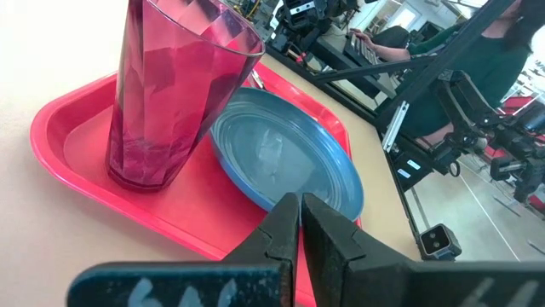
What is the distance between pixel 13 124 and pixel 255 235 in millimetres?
273

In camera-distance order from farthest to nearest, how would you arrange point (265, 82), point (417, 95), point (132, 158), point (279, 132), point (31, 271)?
point (417, 95), point (265, 82), point (279, 132), point (132, 158), point (31, 271)

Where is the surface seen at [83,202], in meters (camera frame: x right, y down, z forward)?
(-0.153, 0.037, 0.219)

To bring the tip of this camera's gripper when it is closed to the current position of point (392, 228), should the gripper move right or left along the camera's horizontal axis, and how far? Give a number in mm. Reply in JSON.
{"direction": "right", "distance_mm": 191}

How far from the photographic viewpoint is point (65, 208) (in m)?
0.209

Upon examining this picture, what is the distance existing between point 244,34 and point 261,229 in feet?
0.586

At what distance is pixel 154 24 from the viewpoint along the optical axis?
0.146 m

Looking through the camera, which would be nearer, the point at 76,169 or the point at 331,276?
the point at 331,276

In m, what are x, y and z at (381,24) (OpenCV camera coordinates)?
(1.708, -2.123, 4.407)

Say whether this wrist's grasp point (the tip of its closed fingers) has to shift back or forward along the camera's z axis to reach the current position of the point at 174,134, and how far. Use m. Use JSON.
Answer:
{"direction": "forward", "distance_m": 0.091}

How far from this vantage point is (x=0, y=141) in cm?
21.6

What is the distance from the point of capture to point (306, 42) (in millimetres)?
794

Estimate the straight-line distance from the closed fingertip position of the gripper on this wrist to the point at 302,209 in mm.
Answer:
17

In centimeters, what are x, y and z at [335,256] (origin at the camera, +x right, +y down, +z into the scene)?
(1.4, 2.3, 6.4)

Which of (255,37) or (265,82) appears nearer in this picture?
(255,37)

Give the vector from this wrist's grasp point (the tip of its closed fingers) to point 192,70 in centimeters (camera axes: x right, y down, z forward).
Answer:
(-5.9, -7.0, 5.3)

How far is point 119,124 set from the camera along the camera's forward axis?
205 millimetres

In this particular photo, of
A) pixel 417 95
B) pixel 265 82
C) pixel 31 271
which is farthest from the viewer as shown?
pixel 417 95

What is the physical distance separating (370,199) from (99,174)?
1.362 feet

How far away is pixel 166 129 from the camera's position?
0.196m

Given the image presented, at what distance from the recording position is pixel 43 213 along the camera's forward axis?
0.651 feet

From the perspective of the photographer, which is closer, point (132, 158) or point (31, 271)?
point (31, 271)

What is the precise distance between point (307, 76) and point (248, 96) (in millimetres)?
397

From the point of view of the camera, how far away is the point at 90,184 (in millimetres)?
205

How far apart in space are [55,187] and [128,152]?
0.063 meters

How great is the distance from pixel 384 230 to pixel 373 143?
1.050 feet

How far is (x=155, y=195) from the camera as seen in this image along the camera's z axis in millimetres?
254
